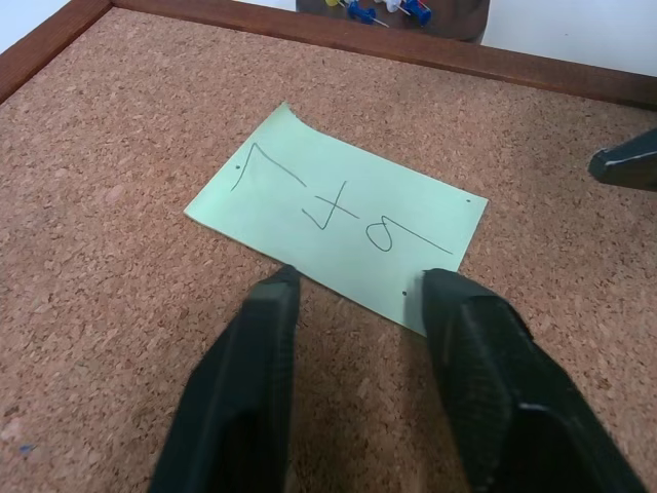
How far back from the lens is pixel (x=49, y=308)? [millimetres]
102 millimetres
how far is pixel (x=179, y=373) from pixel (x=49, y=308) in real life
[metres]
0.039 metres
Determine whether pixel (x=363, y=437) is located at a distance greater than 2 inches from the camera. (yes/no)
yes
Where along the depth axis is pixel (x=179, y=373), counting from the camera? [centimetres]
9.4 centimetres
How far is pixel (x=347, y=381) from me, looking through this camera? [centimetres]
9.3 centimetres
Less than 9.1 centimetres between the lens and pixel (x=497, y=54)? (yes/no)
no
